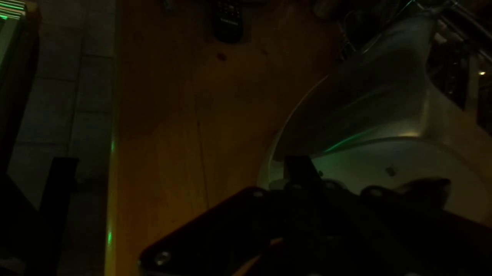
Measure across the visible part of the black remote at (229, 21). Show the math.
Actual size ~ 4.3 cm
Edge pixels: (212, 21), (242, 21)
Size in pixels = 242 - 212 = 30 px
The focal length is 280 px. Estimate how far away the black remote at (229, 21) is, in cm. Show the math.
Distance = focal length * actual size / size in pixels = 280 * 4.3 / 30 = 40.1 cm
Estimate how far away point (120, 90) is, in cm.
29.9
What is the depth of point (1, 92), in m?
0.357
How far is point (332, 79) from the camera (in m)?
0.274
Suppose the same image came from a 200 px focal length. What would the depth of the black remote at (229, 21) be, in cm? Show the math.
Distance = focal length * actual size / size in pixels = 200 * 4.3 / 30 = 28.7 cm
